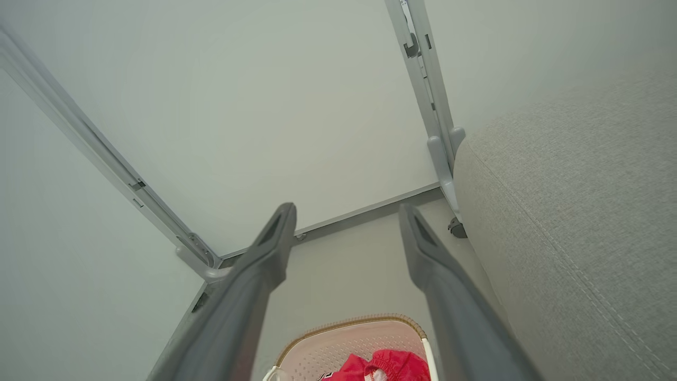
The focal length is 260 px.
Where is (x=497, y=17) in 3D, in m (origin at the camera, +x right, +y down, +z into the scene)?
(0.386, -0.416, 0.603)

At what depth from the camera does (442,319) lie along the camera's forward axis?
70 mm

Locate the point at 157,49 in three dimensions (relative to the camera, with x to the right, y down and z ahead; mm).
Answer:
(-491, -385, 689)

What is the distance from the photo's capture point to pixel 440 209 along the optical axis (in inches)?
32.90

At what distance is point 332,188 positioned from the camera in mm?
883

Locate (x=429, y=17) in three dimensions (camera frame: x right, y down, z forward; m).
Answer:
(0.225, -0.421, 0.618)

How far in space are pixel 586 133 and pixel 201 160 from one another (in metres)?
0.943

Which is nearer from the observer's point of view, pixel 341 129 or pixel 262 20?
pixel 262 20

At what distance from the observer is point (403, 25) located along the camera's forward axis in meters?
0.634

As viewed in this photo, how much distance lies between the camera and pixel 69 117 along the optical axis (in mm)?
746

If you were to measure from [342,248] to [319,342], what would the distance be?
0.409 metres

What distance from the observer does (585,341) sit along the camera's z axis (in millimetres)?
203

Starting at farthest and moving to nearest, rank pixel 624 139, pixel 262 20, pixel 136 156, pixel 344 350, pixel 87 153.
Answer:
pixel 136 156 > pixel 87 153 > pixel 262 20 > pixel 344 350 > pixel 624 139

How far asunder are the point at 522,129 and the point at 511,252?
203mm

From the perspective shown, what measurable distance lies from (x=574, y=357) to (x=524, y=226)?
13.2 centimetres

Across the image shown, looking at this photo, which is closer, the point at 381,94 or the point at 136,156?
the point at 381,94

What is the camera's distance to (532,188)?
309 mm

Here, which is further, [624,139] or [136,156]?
[136,156]

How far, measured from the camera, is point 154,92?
2.466 ft

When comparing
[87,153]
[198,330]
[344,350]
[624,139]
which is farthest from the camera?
[87,153]

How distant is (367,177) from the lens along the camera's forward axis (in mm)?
852

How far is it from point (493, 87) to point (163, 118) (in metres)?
0.967

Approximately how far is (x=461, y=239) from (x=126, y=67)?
1064mm
